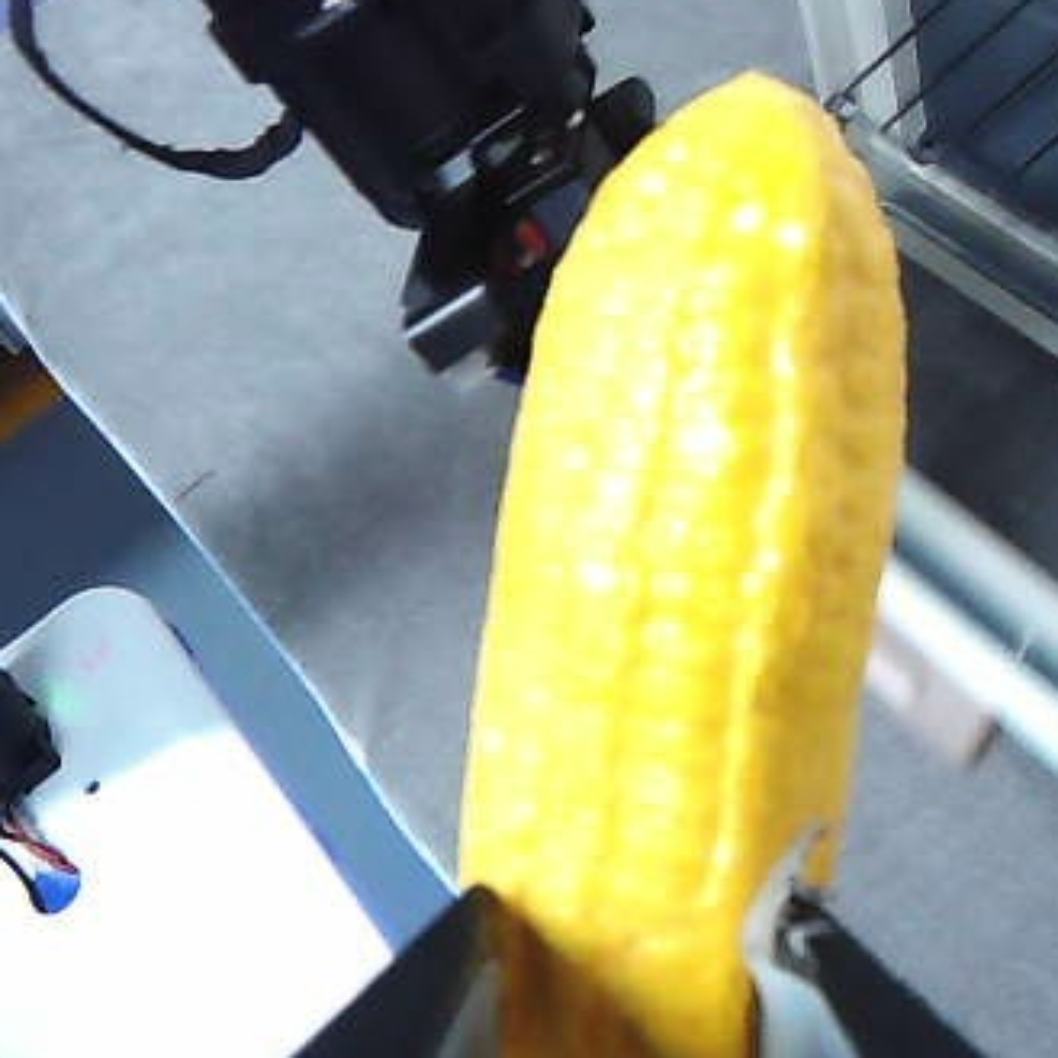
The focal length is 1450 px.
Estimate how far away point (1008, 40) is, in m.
0.493
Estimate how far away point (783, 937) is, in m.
0.118
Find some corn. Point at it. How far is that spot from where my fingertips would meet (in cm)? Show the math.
Where the fingertips would meet: pixel (638, 924), depth ~ 13.4 cm
Corn: pixel (696, 519), depth ~ 11.7 cm
Ahead = object depth - fingertip depth = 11.7 - 13.4 = -1.7 cm
Right of the fingertips ~ 0.5 cm
Down from the fingertips ~ -3.6 cm
Distance = sqrt(ahead**2 + right**2 + down**2) = sqrt((-1.7)**2 + 0.5**2 + (-3.6)**2) = 4.0 cm
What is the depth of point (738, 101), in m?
0.126
